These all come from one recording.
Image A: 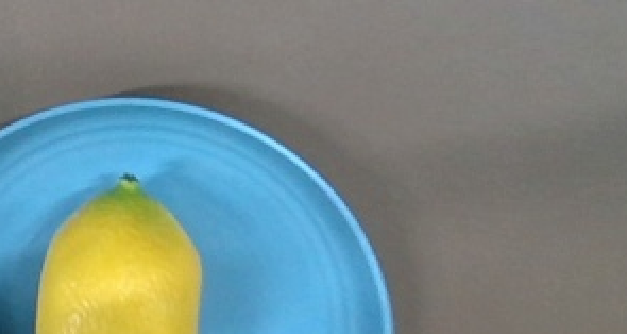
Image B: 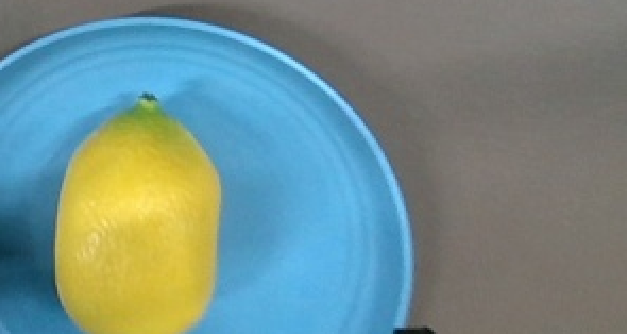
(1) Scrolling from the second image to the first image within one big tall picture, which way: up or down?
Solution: Up
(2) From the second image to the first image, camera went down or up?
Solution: Up
